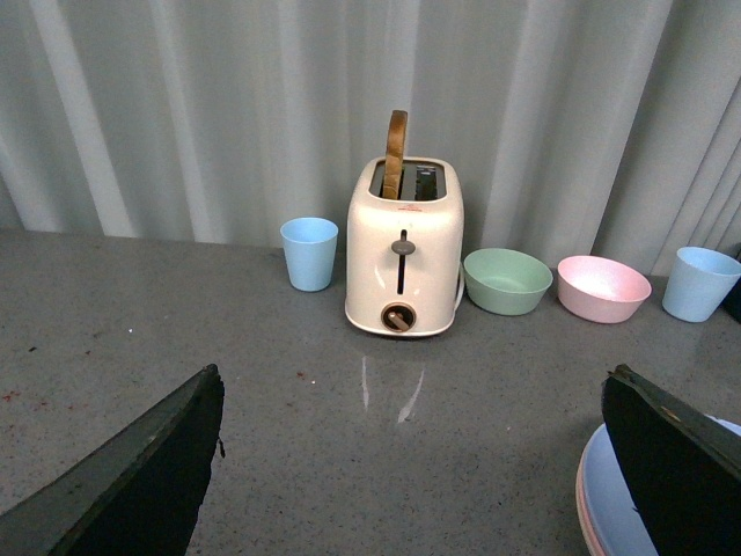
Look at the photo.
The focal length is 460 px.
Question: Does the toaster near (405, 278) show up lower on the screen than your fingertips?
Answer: No.

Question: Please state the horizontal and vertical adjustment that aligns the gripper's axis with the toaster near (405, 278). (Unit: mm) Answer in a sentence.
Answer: The alignment correction needed for the toaster near (405, 278) in the gripper frame is 30 millimeters to the right and 172 millimeters down.

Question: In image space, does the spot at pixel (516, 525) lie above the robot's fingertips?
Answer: No.

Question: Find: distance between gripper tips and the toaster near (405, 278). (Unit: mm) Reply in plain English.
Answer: Straight-line range from the fingertips to the toaster near (405, 278): 396 millimeters.

